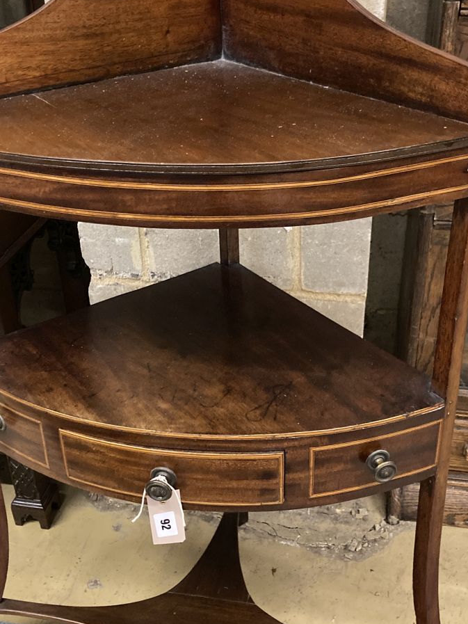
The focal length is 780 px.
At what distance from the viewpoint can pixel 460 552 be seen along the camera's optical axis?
164 cm

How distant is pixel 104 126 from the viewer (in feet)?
3.14

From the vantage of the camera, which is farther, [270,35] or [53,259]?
[53,259]

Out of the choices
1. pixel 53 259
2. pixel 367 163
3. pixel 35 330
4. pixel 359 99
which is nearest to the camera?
pixel 367 163

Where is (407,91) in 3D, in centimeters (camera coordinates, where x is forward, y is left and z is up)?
(97, -21, 27)

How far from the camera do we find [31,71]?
1101 millimetres

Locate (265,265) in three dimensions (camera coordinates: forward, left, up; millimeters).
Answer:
(1539, -63, 92)

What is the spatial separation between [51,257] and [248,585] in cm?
101

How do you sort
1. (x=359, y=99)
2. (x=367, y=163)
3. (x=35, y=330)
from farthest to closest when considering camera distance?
1. (x=35, y=330)
2. (x=359, y=99)
3. (x=367, y=163)

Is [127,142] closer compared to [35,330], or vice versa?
[127,142]

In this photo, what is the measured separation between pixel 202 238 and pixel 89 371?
49 cm

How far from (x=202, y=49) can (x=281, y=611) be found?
1.05 meters

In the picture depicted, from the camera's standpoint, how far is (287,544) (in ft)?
5.48

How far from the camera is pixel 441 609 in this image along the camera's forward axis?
151cm

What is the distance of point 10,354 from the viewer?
119 cm

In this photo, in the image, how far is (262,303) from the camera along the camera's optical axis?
1338 mm

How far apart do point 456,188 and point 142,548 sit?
1.10 m

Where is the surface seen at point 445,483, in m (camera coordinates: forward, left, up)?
(1.11, -0.30, -0.24)

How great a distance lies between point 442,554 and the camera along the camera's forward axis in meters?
1.64

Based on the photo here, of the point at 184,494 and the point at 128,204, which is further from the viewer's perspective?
the point at 184,494

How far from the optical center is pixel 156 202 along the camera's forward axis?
2.78 feet

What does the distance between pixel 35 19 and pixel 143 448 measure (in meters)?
0.61

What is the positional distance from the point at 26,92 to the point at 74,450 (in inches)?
20.1
